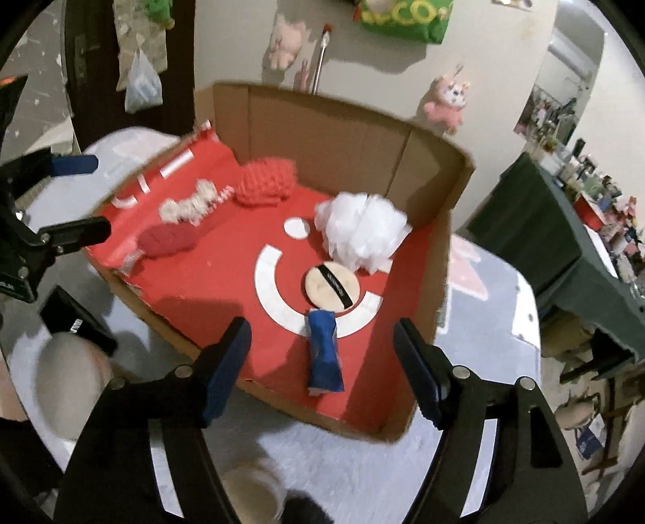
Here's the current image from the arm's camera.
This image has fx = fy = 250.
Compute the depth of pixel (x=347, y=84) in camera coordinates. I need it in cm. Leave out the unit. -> 93.2
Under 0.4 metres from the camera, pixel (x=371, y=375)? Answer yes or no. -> yes
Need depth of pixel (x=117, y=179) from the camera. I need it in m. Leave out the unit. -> 0.315
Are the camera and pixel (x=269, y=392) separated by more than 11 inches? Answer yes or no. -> no
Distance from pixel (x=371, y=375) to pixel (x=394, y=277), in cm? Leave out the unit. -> 11.6
